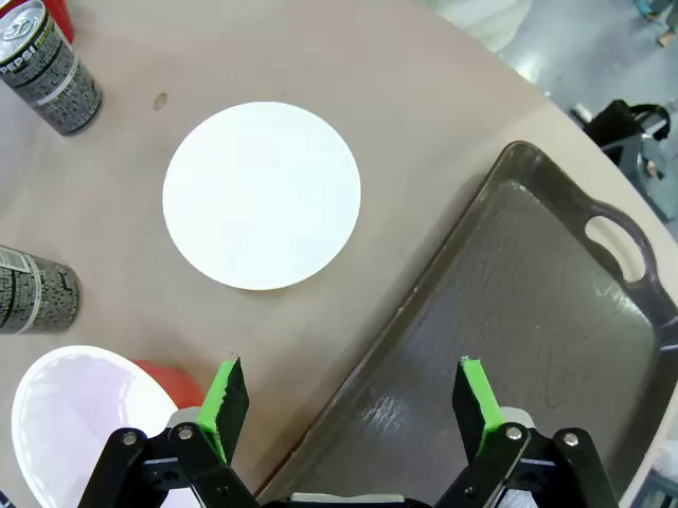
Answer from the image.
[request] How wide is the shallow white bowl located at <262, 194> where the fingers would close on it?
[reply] In reality, the shallow white bowl located at <262, 194> is 115 mm wide.
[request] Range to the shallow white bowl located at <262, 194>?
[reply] The shallow white bowl located at <262, 194> appears at a camera distance of 216 mm.
